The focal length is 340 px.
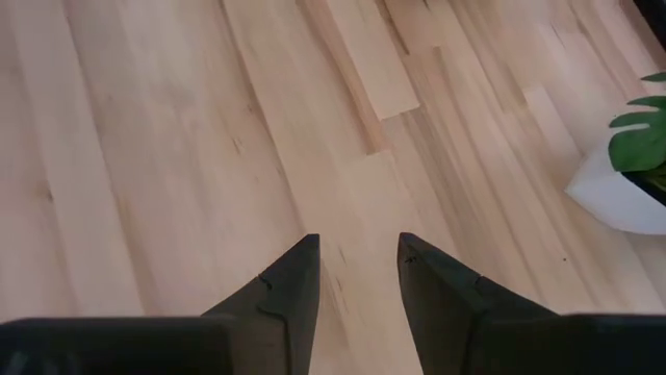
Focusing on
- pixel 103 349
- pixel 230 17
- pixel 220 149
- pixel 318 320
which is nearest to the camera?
pixel 103 349

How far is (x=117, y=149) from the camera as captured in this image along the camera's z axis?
28.4 cm

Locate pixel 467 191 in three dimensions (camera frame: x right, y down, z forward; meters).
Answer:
(0.118, 0.002, 0.291)

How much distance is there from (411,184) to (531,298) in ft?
0.441

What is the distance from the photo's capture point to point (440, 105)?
1.002 ft

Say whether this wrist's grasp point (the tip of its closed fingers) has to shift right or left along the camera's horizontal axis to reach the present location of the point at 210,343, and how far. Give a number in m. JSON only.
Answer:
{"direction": "left", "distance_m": 0.023}

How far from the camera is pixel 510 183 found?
0.294 metres

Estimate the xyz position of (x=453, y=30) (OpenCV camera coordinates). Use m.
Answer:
(0.117, -0.152, 0.322)

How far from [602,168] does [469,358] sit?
0.250m

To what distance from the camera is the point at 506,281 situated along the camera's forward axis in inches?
10.89

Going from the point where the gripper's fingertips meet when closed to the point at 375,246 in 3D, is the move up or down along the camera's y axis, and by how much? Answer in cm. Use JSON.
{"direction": "down", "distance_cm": 2.8}

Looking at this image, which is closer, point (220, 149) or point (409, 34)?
point (220, 149)

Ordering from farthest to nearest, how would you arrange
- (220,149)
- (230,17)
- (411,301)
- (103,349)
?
1. (230,17)
2. (220,149)
3. (411,301)
4. (103,349)

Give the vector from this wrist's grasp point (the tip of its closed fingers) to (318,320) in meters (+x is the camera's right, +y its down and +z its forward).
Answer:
(-0.020, 0.084, 0.155)

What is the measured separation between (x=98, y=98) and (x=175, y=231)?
0.455 feet

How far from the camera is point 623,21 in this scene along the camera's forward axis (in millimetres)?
333

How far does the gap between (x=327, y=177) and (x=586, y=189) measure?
208 millimetres

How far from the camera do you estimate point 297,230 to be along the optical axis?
277 mm

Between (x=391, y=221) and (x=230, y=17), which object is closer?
(x=391, y=221)

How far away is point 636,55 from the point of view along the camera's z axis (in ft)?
1.070

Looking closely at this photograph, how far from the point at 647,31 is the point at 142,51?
486 millimetres

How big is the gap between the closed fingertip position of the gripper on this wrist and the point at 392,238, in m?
0.176

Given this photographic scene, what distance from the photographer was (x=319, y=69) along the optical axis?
30.7 centimetres

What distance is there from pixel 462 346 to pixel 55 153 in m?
0.340

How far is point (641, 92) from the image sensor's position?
0.319 meters

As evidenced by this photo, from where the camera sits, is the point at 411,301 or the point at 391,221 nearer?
the point at 411,301

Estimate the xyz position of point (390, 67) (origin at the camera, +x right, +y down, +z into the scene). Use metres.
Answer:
(0.055, -0.112, 0.311)
